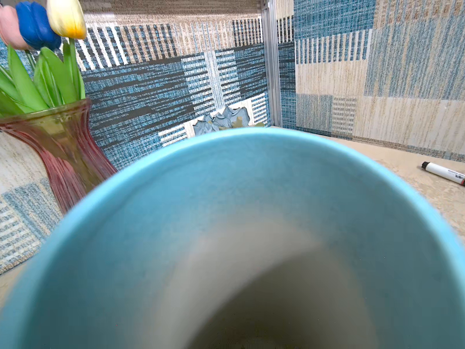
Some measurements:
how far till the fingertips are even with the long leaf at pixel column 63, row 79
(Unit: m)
about 0.201 metres
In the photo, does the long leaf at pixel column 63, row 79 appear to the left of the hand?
yep
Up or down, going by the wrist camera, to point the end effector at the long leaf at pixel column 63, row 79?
up
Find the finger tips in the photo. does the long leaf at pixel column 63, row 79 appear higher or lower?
higher
